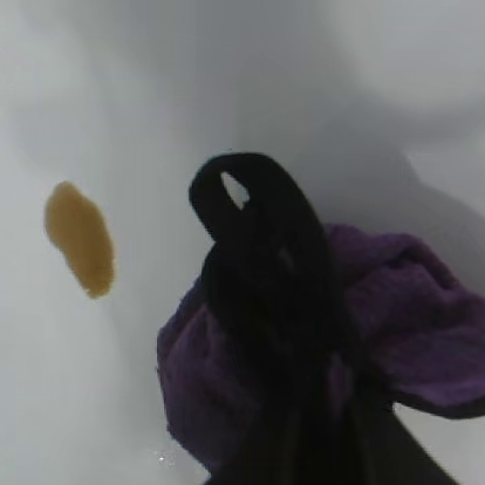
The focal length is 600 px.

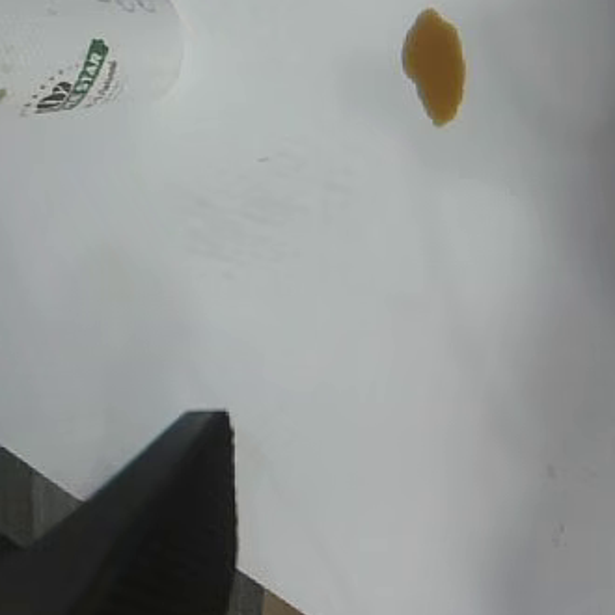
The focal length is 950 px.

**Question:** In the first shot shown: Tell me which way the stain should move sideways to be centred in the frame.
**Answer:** right

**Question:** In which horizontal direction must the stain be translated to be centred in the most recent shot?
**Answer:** left

